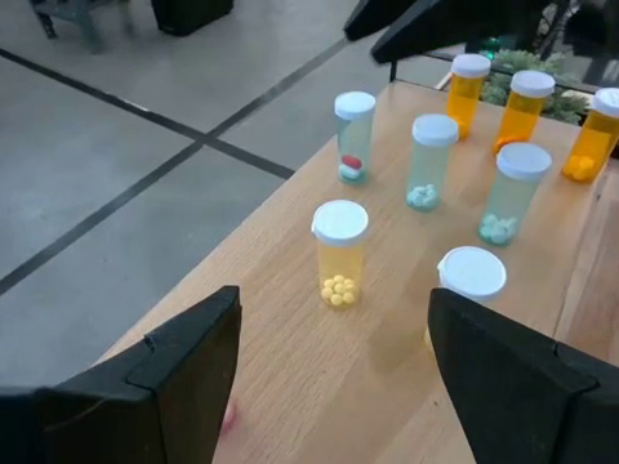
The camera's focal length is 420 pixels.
Q1. Are my fingertips within 0.5m of the white ribbed cap @ (533,83)?
A1. Yes

Q2. Are my fingertips within 0.18m of the yellow bottle @ (617,105)?
A2. No

